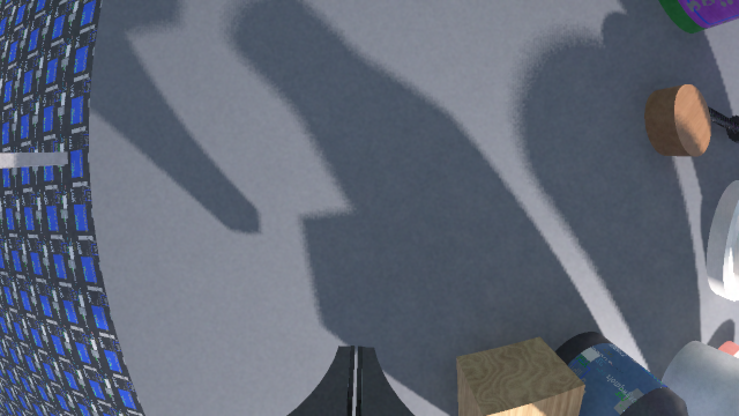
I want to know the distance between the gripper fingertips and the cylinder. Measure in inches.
7.5 inches
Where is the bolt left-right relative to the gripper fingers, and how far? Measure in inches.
Right 9.4 inches
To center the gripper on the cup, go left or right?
Right
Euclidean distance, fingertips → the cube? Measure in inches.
2.8 inches
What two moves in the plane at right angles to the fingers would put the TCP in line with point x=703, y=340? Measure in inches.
Right 10.8 inches, down 2.2 inches
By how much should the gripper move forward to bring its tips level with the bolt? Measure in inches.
0.8 inches
